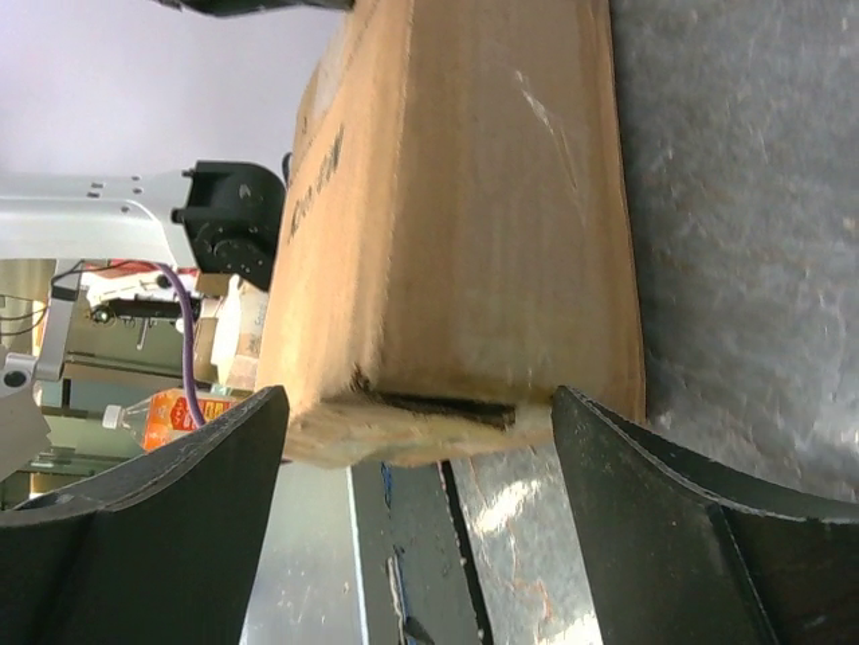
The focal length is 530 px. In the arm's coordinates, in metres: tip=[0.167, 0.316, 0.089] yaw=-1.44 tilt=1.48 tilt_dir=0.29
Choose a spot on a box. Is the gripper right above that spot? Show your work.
Box: pixel (454, 274)
Spot straight below the gripper: (451, 403)
Offset right in the image ≈ 0.022 m
Offset up in the image ≈ 0.027 m
Image right, in the arm's axes = (cos(yaw), sin(yaw)) = (cos(-1.44), sin(-1.44)) = (0.130, -0.991)
Image up, in the arm's axes = (-sin(yaw), cos(yaw)) = (0.991, 0.130)
Move = offset right × image right + offset up × image up = 0.022 × (0.130, -0.991) + 0.027 × (0.991, 0.130) = (0.030, -0.018) m
New position = tip + move = (0.167, 0.316) + (0.030, -0.018) = (0.197, 0.298) m
Length of the move = √(0.030² + (-0.018)²) = 0.035 m
Lined up (within 0.02 m)? 0.035 ≥ 0.02, so no
